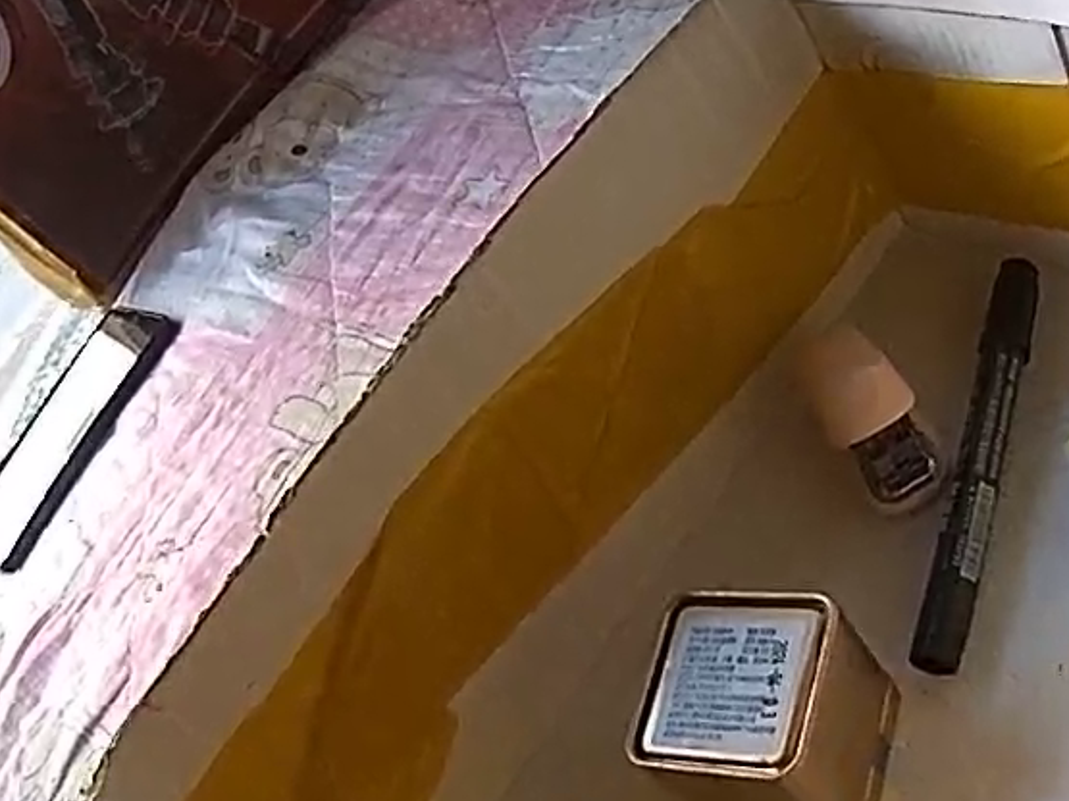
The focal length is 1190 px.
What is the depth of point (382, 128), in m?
0.630
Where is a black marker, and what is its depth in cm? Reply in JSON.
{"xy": [1012, 312], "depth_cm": 33.3}
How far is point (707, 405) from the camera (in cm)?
35.6
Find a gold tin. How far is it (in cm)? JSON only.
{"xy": [767, 713], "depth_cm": 26.5}
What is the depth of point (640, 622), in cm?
36.1
